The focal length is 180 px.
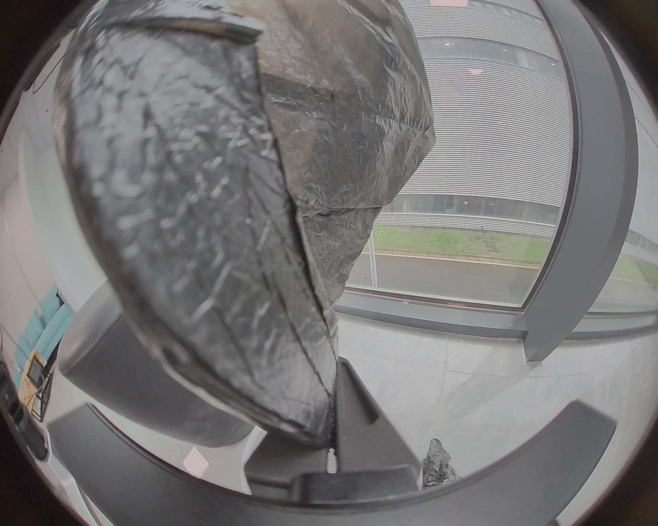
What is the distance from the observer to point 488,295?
420 millimetres

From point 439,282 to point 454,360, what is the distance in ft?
0.747

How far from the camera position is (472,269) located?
0.408 metres

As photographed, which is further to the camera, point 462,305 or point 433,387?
point 462,305

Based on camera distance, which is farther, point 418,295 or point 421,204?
point 418,295

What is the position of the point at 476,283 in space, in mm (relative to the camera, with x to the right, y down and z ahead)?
(431, 54, 423)

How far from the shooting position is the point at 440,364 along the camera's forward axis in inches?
15.38

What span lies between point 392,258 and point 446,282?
181 mm

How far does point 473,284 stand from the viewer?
42.9 cm

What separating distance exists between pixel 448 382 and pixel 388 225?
1.471 ft

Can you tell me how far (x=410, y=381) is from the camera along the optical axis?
38.4 centimetres

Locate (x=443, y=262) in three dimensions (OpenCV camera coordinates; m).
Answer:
(0.319, -0.008, 0.440)

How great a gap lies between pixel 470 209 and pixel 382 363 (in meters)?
0.462

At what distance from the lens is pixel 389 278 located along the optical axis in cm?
55.2

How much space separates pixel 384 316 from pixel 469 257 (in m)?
0.302

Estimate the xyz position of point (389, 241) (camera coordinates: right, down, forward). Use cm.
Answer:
(17.0, -6.6, 48.0)

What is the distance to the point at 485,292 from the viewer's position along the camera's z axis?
421 mm

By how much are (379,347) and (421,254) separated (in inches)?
11.49

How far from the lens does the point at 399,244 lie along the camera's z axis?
472 mm

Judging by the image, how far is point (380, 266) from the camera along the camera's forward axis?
543 millimetres

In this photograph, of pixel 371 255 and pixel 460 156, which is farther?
pixel 371 255
